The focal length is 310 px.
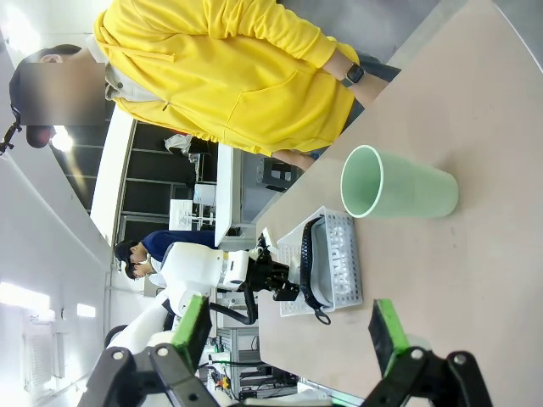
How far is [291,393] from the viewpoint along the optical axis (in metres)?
2.179

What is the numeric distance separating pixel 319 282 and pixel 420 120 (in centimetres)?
35.6

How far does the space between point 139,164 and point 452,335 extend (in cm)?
602.9

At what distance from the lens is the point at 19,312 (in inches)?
74.43

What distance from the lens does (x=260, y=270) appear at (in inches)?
26.09

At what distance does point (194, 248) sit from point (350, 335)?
1.266 feet

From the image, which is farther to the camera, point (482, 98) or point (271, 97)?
point (271, 97)

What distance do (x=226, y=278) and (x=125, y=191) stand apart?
5.563m

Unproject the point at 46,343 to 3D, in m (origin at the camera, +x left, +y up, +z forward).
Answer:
(2.220, -1.310, 2.244)

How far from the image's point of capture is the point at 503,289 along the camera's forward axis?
0.294 meters

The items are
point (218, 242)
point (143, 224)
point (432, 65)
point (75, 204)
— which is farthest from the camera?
point (143, 224)

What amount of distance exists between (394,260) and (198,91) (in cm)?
55.5

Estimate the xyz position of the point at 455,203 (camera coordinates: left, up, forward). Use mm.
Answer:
(-256, 10, 379)

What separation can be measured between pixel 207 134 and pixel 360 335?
25.05 inches

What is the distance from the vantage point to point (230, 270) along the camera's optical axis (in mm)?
641

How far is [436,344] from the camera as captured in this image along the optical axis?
0.384 m

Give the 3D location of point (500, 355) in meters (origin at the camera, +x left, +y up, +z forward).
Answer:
(-0.283, -0.180, 0.277)

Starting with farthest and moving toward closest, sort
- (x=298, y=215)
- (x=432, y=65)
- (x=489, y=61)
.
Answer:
(x=298, y=215)
(x=432, y=65)
(x=489, y=61)

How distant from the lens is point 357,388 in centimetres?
54.8

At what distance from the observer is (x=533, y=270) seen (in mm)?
257

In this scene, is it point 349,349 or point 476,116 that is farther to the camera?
point 349,349

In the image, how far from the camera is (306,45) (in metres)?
0.590

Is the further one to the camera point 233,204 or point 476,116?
point 233,204
